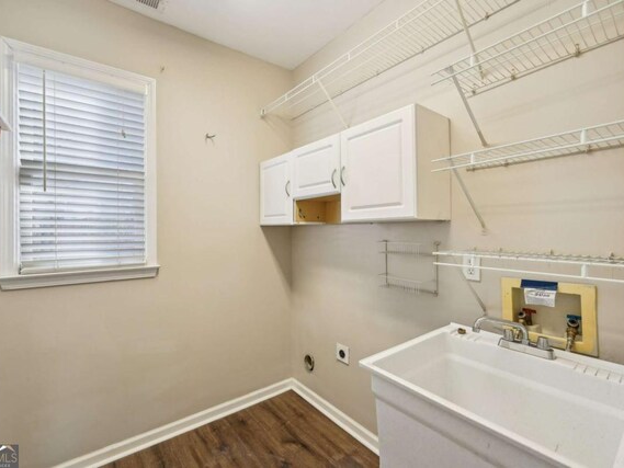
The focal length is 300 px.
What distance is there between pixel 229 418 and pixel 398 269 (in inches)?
66.1

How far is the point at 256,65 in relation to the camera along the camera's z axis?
8.15ft

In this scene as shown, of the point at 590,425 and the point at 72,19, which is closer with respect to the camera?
the point at 590,425

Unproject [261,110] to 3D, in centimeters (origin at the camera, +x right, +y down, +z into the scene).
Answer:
(-43, -103, 251)

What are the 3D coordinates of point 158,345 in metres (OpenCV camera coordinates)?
(-1.04, 0.76, 2.00)

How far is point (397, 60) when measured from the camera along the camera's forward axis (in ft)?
6.03

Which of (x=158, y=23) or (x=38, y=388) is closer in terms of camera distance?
(x=38, y=388)

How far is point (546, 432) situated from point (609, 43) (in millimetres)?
1434

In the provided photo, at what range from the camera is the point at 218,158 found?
228 cm

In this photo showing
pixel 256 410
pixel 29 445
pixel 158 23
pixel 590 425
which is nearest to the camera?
pixel 590 425

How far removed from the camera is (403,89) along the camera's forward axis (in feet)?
5.95

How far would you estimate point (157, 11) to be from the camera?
6.25 ft

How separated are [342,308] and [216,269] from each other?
3.24 ft

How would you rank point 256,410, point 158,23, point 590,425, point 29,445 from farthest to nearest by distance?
point 256,410
point 158,23
point 29,445
point 590,425

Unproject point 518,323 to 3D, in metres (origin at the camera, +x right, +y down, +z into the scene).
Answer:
(0.83, 0.36, 1.26)

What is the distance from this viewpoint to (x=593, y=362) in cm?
112

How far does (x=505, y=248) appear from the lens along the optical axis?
141cm

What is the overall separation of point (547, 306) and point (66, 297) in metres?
2.41

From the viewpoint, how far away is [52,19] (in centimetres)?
164

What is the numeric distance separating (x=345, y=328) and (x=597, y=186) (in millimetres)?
1573

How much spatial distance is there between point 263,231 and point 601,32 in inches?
84.3

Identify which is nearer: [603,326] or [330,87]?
[603,326]

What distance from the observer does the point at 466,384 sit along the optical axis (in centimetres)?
139
